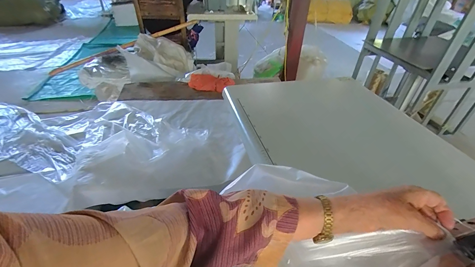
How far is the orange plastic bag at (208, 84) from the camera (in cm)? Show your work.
Endpoints: (189, 80), (234, 84)
Physical span: about 27.4 cm
Apparent span = sqrt((234 - 189)^2 + (84 - 80)^2) = 45 px
Focal length: about 230 px
Depth = focal length * physical span / apparent span = 230 * 27.4 / 45 = 140.0 cm
